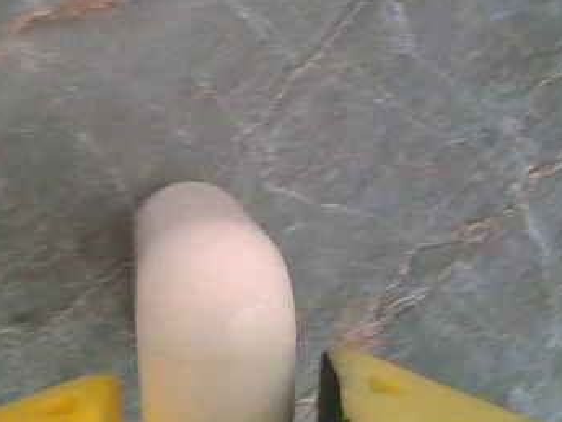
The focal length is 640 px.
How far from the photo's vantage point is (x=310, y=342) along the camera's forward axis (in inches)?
5.98

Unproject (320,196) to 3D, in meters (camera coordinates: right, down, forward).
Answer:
(0.009, -0.004, 0.150)

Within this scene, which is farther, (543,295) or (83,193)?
(543,295)

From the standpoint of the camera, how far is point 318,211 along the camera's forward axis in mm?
150

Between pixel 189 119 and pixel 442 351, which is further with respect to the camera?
pixel 442 351

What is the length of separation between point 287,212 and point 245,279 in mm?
67

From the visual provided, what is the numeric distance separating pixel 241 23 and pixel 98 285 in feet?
0.212

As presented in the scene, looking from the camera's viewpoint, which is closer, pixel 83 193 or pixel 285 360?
pixel 285 360

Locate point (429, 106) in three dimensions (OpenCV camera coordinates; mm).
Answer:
(36, -26, 161)

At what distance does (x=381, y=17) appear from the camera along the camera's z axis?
6.06 inches

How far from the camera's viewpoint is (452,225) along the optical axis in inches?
6.52

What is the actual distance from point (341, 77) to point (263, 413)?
0.089 meters

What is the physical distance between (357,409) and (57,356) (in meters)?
0.077

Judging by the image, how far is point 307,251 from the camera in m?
0.150

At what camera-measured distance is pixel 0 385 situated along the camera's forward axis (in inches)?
4.88

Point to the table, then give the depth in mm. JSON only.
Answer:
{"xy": [21, 5], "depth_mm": 120}

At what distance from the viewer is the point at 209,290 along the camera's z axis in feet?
0.259

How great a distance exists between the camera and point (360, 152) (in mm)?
154
